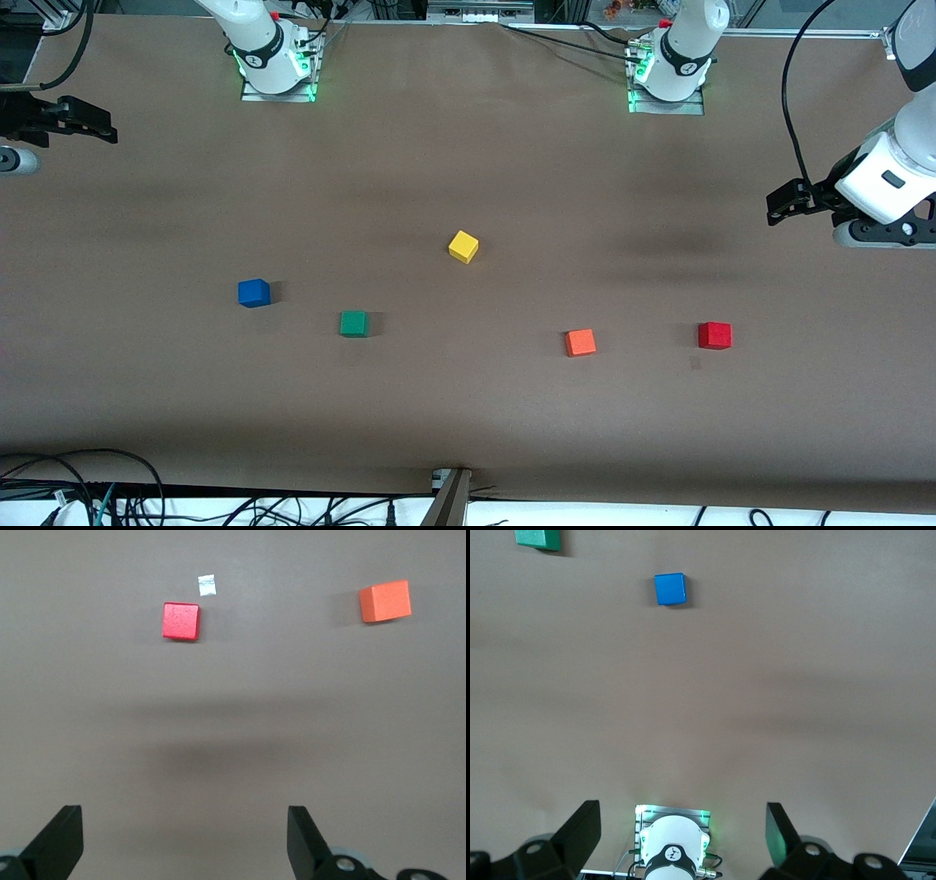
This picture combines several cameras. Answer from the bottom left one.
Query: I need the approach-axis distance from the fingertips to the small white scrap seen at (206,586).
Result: Roughly 15.0 inches ahead of the tips.
